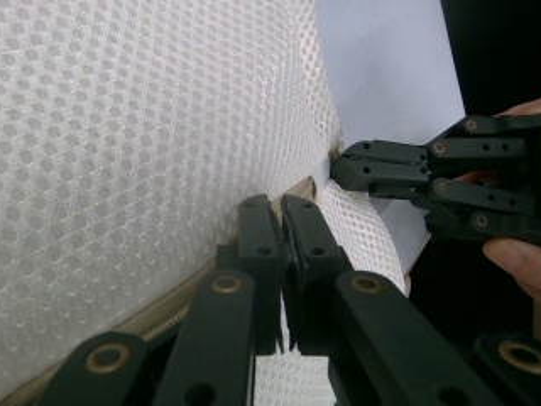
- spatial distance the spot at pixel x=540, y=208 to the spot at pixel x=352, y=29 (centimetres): 14
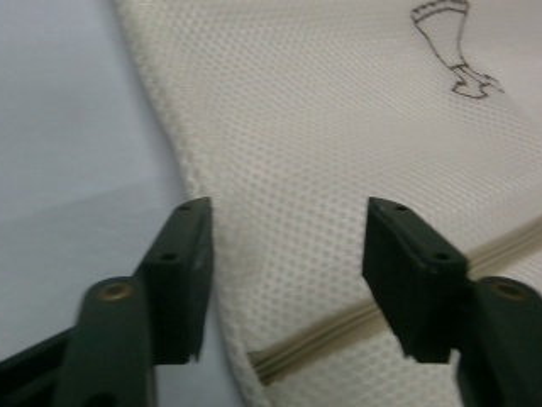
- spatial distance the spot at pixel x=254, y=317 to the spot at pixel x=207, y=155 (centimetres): 6
